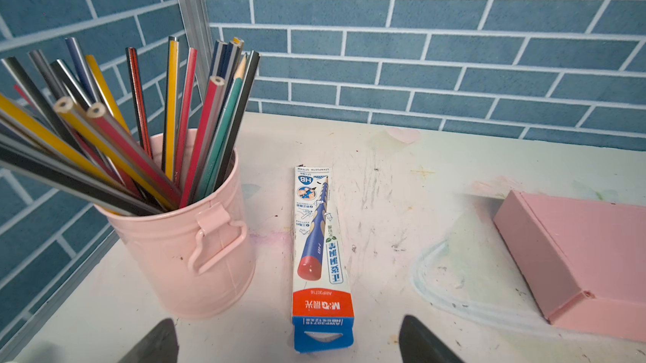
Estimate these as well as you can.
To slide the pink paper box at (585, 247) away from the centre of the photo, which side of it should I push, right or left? Left
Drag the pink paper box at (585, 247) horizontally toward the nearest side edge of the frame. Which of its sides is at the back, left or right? Left
